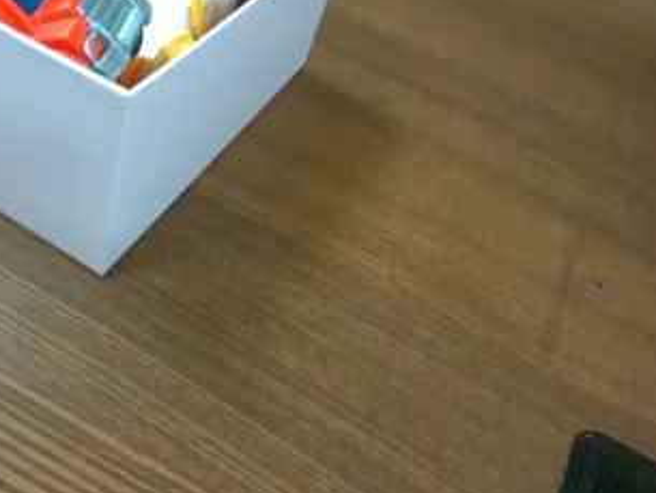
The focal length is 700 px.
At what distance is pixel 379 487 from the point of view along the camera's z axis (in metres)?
0.249

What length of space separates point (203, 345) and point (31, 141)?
0.318 feet

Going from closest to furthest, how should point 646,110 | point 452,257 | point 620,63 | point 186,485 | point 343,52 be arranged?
point 186,485 < point 452,257 < point 343,52 < point 646,110 < point 620,63

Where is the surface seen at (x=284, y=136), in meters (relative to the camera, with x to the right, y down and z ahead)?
(-0.022, -0.056, 0.351)

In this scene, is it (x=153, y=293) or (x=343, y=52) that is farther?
(x=343, y=52)

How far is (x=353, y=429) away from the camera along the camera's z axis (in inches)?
10.22

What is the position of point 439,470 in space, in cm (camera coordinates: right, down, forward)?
(3.9, 7.9, 26.2)

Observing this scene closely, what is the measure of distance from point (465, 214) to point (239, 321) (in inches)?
5.48

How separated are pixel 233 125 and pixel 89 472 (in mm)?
167

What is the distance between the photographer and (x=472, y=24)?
1.591 feet

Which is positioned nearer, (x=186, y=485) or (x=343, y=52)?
(x=186, y=485)

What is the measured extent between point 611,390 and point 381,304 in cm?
10.2

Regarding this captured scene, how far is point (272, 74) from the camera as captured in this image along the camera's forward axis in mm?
331

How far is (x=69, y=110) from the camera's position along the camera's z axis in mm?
209

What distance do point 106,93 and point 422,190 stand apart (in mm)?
194

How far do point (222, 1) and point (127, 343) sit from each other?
6.23 inches

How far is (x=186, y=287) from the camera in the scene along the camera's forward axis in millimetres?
273

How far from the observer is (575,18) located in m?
0.536

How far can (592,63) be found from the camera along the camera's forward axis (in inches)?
19.60

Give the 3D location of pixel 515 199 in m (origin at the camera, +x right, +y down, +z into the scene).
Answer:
(0.095, -0.025, 0.376)

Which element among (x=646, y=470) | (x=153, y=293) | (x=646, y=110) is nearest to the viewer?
(x=646, y=470)

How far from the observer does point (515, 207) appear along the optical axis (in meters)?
0.371
